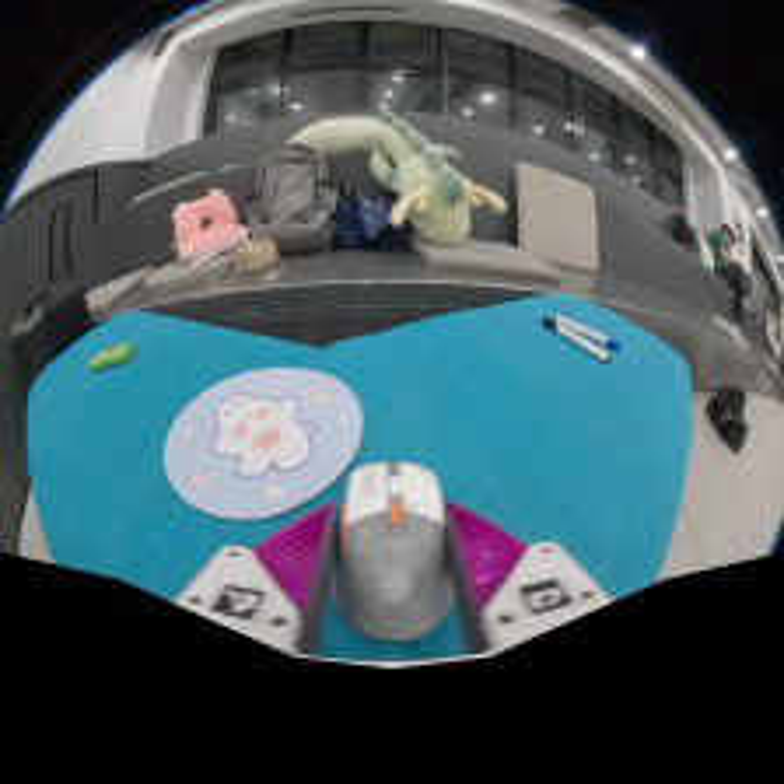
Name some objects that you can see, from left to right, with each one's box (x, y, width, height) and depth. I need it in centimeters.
1. beige cushion: [144, 248, 90, 42]; 73.6 cm
2. round blue mouse pad: [164, 368, 200, 154]; 24.9 cm
3. pink plush pillow: [172, 189, 70, 73]; 92.1 cm
4. tan pouch: [234, 242, 46, 34]; 77.8 cm
5. gray backpack: [245, 144, 95, 112]; 88.8 cm
6. green dragon plush toy: [290, 112, 218, 133]; 81.4 cm
7. dark blue patterned bag: [329, 189, 81, 59]; 97.5 cm
8. beige cushion: [410, 234, 150, 50]; 90.7 cm
9. beige cushion: [514, 164, 84, 109]; 105.5 cm

